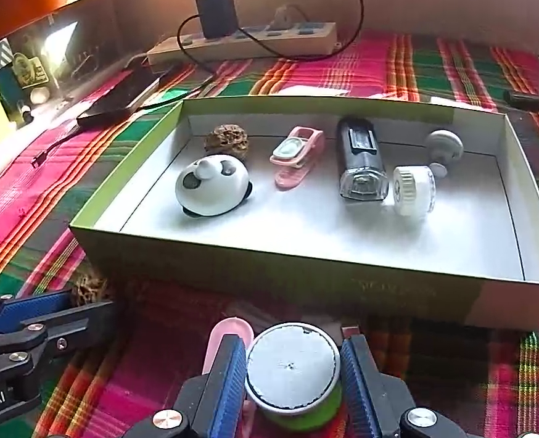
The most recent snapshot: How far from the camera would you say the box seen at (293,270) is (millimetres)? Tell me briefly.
Looks like 152 mm.
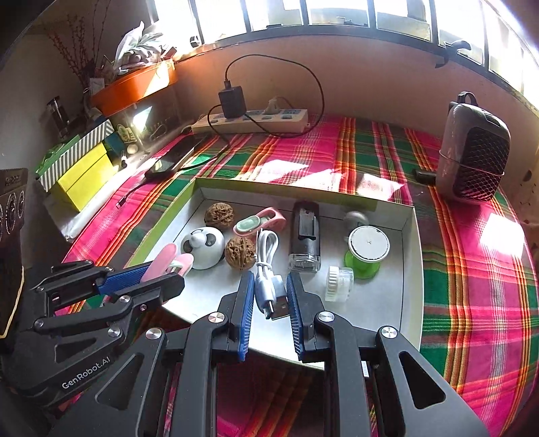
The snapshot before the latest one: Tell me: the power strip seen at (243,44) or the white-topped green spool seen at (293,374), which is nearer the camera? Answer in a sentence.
The white-topped green spool is in front.
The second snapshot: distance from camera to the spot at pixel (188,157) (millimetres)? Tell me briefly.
About 341 mm from the camera.
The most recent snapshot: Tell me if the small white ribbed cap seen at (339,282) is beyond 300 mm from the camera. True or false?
false
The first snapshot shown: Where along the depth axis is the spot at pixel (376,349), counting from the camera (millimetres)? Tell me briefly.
150 mm or so.
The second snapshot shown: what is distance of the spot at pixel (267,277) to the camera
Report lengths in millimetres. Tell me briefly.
Estimated at 120 mm.
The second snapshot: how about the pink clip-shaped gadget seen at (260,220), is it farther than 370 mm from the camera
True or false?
false
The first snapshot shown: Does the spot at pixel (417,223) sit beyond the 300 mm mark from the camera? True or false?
false
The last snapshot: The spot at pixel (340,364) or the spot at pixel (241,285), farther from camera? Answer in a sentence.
The farther one is the spot at pixel (241,285).
